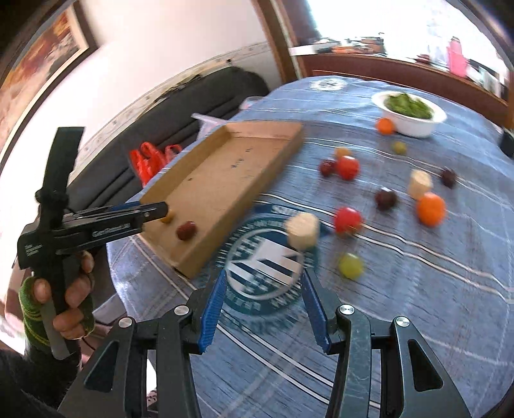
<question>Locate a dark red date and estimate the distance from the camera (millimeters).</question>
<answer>(186, 230), 256 millimetres</answer>
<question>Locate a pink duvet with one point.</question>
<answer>Pink duvet not visible.</answer>
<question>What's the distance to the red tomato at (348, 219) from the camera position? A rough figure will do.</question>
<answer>182 millimetres.</answer>
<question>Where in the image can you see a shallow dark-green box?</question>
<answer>Can't see any shallow dark-green box.</answer>
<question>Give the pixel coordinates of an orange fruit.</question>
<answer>(431, 208)</answer>
